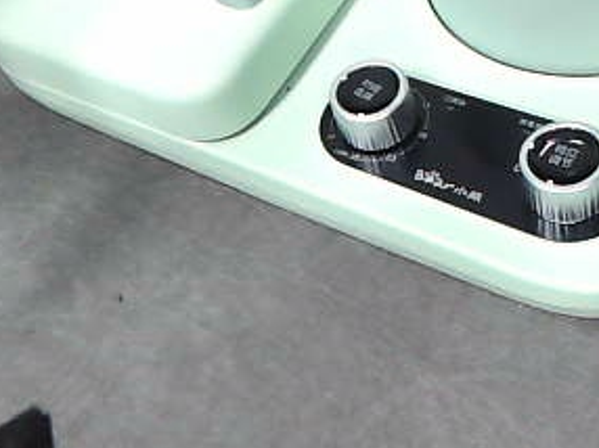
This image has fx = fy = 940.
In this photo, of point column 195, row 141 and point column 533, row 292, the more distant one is point column 195, row 141.
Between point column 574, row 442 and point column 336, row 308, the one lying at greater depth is point column 336, row 308.
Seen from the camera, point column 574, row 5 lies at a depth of 0.347 metres.
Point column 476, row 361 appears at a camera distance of 0.386 metres.
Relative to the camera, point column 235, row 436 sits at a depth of 0.397 metres.
